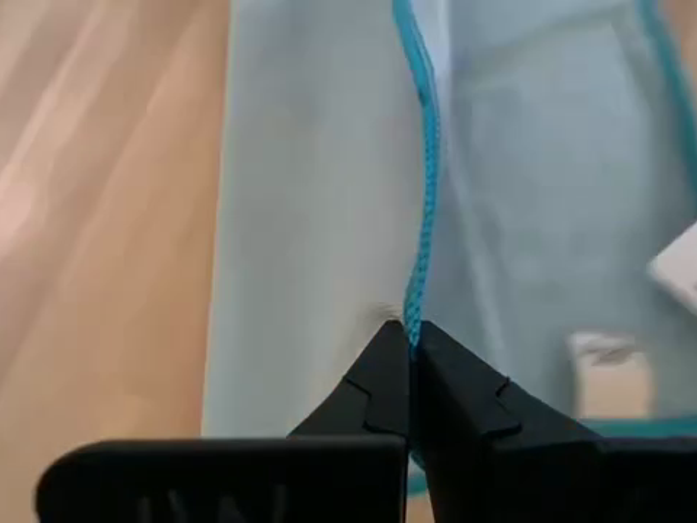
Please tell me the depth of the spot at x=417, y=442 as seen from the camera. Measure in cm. 8.6 cm.
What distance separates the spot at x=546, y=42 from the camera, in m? 0.225 m.
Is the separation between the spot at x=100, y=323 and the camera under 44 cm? Yes.
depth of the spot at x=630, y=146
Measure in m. 0.198 m.
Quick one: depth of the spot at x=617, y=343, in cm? 17.7 cm.
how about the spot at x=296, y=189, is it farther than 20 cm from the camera Yes.
